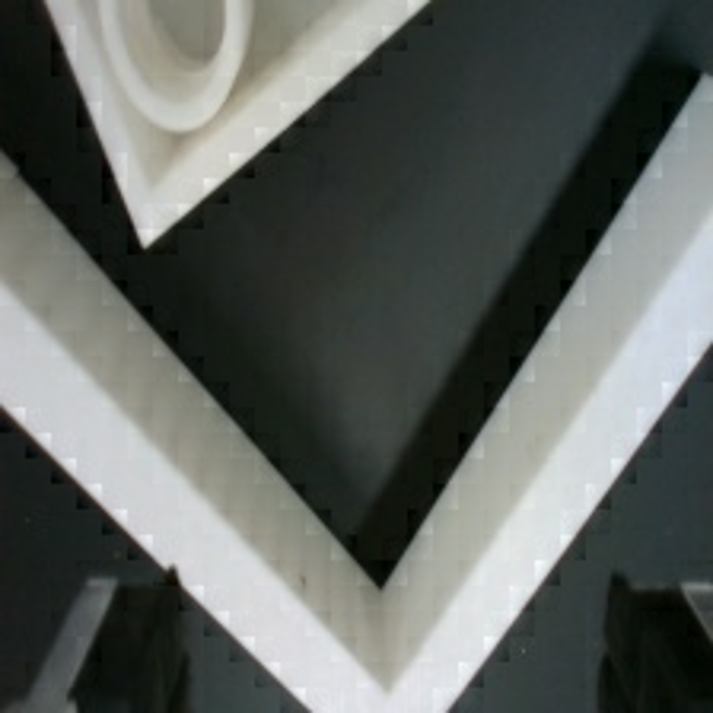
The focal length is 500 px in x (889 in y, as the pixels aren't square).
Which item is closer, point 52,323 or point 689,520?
point 52,323

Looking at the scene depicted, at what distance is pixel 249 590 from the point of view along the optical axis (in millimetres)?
162

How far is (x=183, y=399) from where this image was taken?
164 millimetres

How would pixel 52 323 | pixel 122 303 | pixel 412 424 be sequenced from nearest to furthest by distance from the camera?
pixel 52 323
pixel 122 303
pixel 412 424

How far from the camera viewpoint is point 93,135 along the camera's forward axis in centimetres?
15.1

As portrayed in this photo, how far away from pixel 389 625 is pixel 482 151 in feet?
0.342

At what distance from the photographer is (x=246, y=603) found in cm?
16.3

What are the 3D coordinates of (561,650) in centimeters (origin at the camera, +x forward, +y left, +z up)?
(22.0, -8.7, -7.4)

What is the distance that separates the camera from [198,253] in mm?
162

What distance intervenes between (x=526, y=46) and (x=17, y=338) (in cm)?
15.1

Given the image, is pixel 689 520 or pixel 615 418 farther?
pixel 689 520

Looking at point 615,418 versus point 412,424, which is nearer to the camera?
point 615,418

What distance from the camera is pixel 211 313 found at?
168 millimetres

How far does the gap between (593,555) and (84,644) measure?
0.193 m

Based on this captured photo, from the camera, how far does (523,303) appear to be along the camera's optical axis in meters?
0.173

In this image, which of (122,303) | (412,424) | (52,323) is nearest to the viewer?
(52,323)

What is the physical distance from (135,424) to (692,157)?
6.68 inches

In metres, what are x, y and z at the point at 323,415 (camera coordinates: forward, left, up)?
(0.180, 0.014, -0.013)

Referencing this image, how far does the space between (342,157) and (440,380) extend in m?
0.057

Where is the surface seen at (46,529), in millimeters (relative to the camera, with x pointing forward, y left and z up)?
(188, 118, -38)

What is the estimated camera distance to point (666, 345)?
14.9 cm

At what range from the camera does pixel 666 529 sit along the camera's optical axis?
0.206m

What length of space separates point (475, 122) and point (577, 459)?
6.8 centimetres
